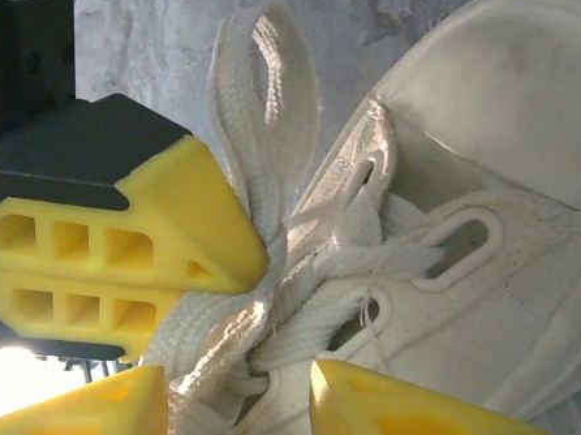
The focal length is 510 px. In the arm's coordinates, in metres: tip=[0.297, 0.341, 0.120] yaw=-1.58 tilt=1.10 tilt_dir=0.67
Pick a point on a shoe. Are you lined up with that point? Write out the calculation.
Shoe: at (519, 116)
Where the gripper would land if lowered straight down: (501, 371)
Error right in the picture ≈ 0.040 m
Error up in the picture ≈ 0.054 m
Picture right, in the arm's axes = (cos(yaw), sin(yaw)) = (cos(-1.58), sin(-1.58)) = (-0.009, -1.000)
Picture up, in the arm's axes = (-sin(yaw), cos(yaw)) = (1.000, -0.009)
Move = error right × picture right + error up × picture up = 0.040 × (-0.009, -1.000) + 0.054 × (1.000, -0.009) = (0.054, -0.040) m
Goal = tip + move = (0.297, 0.341) + (0.054, -0.040) = (0.351, 0.301) m
Length of the move = √(0.054² + (-0.040)²) = 0.067 m
Lined up (within 0.02 m)? 0.067 ≥ 0.02, so no
